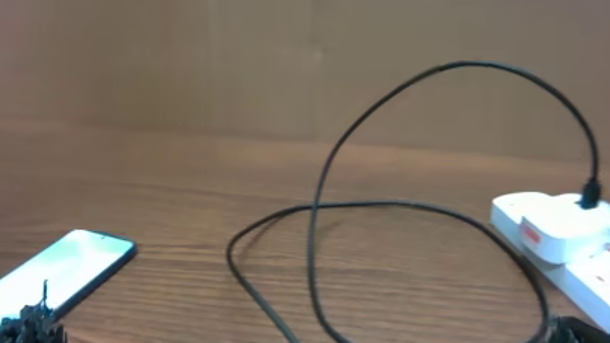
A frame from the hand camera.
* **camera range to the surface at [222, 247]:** 44.7 centimetres.
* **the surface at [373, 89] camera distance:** 61.3 centimetres.
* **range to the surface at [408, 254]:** 42.6 centimetres.
